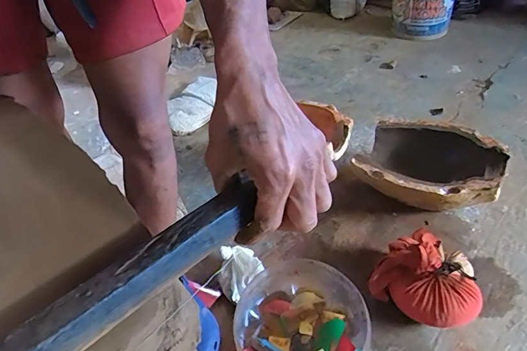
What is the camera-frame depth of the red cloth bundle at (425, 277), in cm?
80.2
